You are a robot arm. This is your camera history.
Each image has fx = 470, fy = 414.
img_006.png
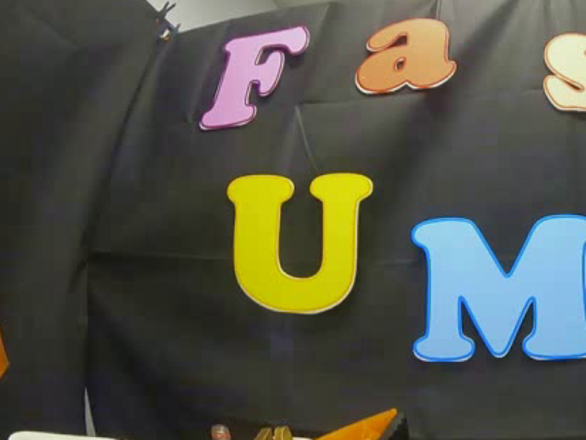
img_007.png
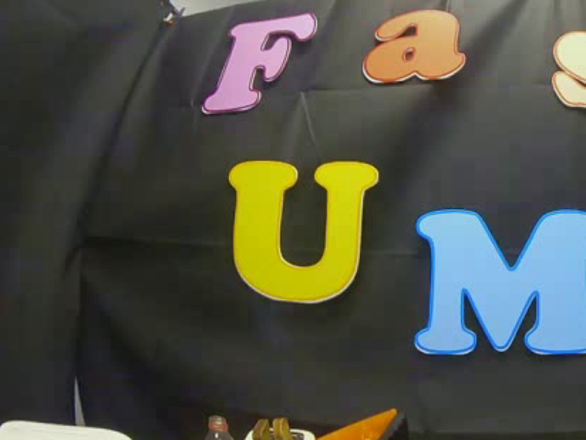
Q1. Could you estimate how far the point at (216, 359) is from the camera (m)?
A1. about 0.956 metres

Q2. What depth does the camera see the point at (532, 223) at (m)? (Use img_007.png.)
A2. about 0.737 metres

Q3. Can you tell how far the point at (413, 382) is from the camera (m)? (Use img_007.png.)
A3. about 0.764 metres

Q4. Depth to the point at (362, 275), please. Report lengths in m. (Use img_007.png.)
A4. about 0.861 metres

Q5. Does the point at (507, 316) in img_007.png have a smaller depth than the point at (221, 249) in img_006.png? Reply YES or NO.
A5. YES

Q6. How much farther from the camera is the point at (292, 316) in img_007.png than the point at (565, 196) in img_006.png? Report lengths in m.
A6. 0.179 metres

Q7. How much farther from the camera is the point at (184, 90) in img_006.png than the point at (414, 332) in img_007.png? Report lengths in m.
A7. 0.428 metres

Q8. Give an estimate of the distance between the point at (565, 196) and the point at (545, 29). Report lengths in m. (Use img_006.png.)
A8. about 0.489 metres

